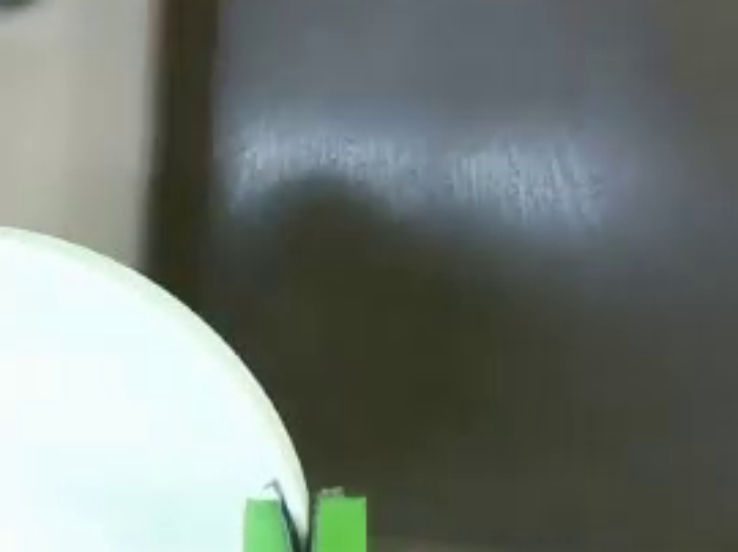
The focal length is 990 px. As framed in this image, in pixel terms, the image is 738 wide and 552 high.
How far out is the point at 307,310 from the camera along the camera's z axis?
0.345 meters

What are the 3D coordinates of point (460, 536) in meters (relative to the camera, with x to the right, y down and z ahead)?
(0.034, 0.096, 0.356)

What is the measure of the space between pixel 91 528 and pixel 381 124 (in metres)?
0.209

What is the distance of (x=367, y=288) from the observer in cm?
34.3

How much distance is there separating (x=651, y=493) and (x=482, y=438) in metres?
0.067

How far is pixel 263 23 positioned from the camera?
33.0 centimetres

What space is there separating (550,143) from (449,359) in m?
0.082

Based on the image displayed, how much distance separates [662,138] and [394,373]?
0.124 meters

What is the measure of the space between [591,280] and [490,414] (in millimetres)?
59

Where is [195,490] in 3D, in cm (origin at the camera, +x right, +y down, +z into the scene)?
(-2.7, 3.3, 14.9)

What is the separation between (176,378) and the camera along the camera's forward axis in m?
0.144

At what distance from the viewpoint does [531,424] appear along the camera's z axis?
34.7 centimetres

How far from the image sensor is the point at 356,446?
1.156ft

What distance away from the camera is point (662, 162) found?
0.330 metres

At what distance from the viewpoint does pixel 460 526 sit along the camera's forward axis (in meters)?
0.355

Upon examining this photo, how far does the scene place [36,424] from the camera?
146mm

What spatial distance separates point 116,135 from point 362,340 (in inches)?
4.47

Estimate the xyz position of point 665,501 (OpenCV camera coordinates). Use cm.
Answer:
(11.0, 8.2, 34.9)
